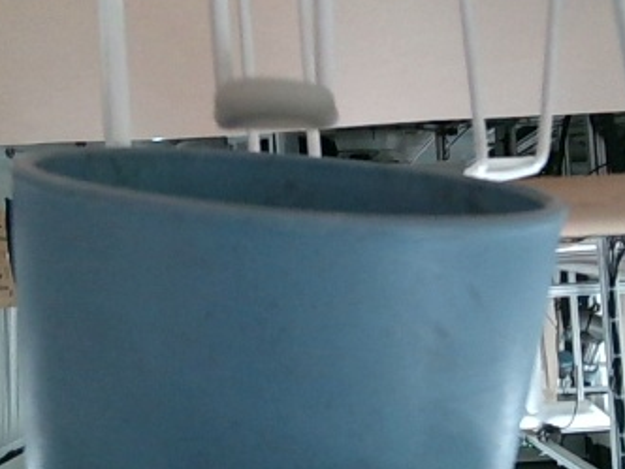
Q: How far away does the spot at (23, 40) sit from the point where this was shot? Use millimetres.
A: About 520 millimetres.
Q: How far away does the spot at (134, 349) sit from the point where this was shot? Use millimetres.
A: About 86 millimetres.
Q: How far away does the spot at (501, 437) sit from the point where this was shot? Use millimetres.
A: About 100 millimetres.
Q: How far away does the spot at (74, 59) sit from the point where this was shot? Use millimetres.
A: About 567 millimetres.
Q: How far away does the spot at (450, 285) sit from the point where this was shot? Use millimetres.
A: About 81 millimetres.
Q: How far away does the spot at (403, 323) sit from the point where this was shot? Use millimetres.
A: About 81 millimetres.
